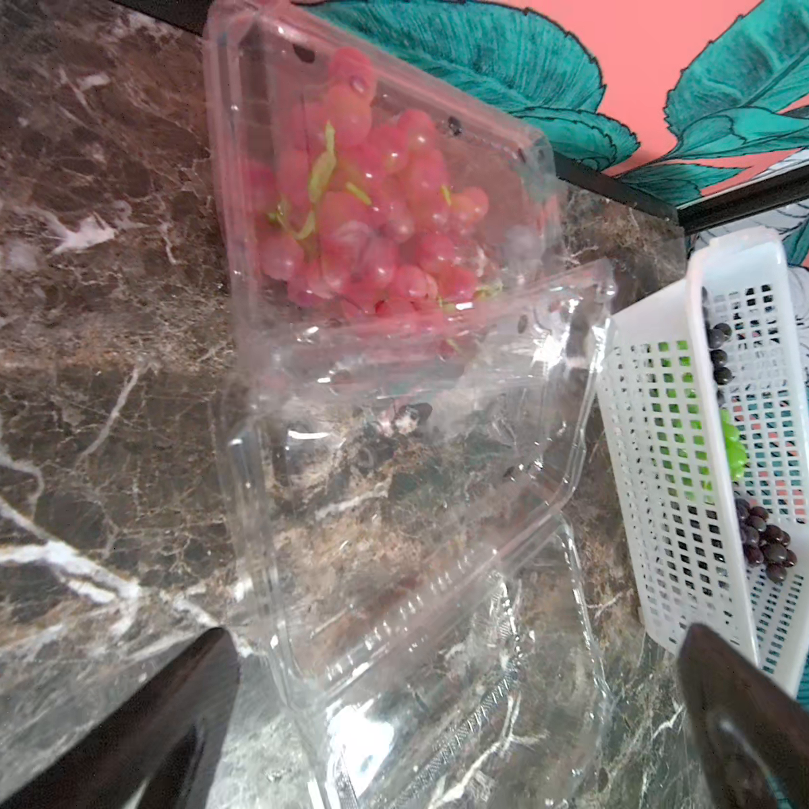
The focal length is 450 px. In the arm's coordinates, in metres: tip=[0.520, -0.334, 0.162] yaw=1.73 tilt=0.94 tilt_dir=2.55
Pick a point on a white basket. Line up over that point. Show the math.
White basket: pixel (696, 582)
Where the gripper would land: (234, 559)
Gap right in the image ≈ 0.315 m
Gap up in the image ≈ -0.044 m
Image right, in the arm's axes = (cos(yaw), sin(yaw)) = (cos(1.73), sin(1.73)) = (-0.159, 0.987)
Image up, in the arm's axes = (-sin(yaw), cos(yaw)) = (-0.987, -0.159)
Move = gap right × image right + gap up × image up = 0.315 × (-0.159, 0.987) + (-0.044) × (-0.987, -0.159) = (-0.007, 0.318) m
Target = tip + move = (0.520, -0.334) + (-0.007, 0.318) = (0.513, -0.016) m
Length of the move = √((-0.007)² + 0.318²) = 0.318 m
Lined up before moving (within 0.02 m)? 0.318 ≥ 0.02, so no
